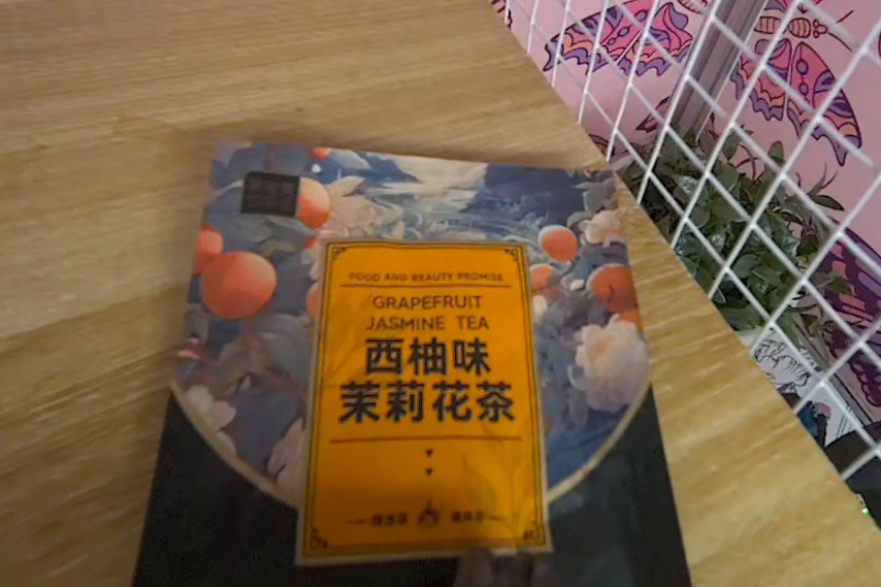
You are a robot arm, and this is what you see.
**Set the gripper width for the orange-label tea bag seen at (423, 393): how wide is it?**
~3.4 centimeters

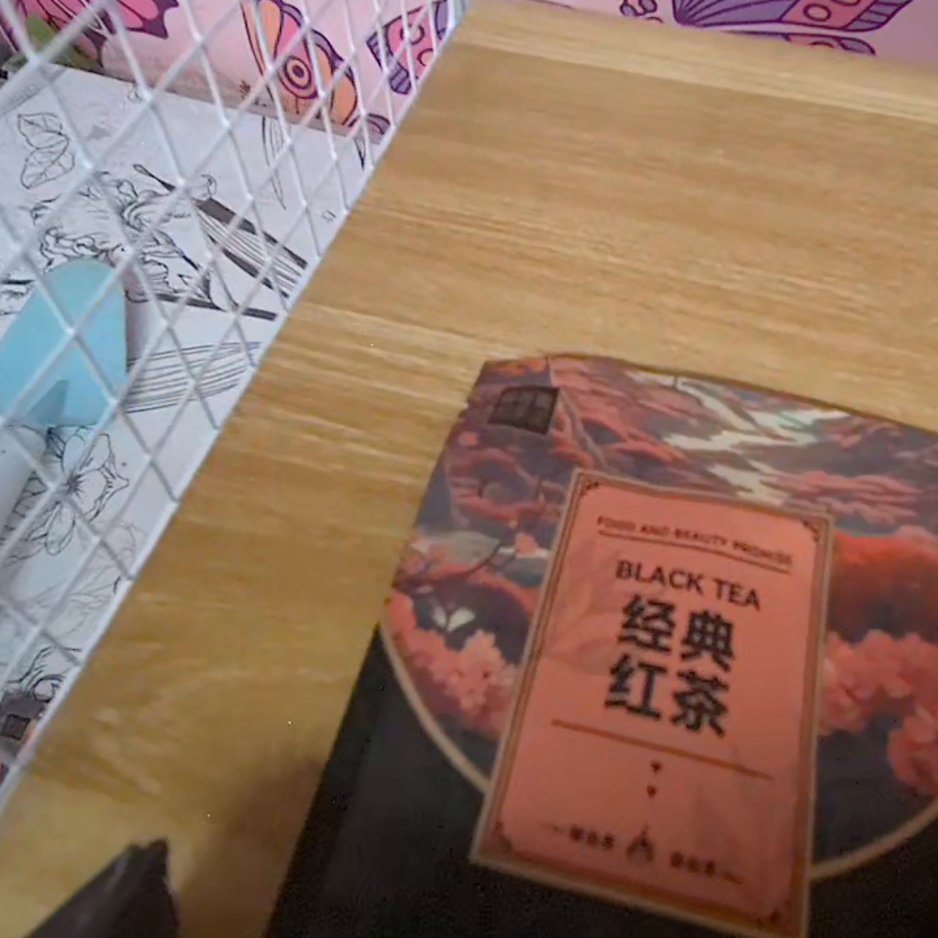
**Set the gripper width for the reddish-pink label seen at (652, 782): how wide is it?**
~3.6 centimeters

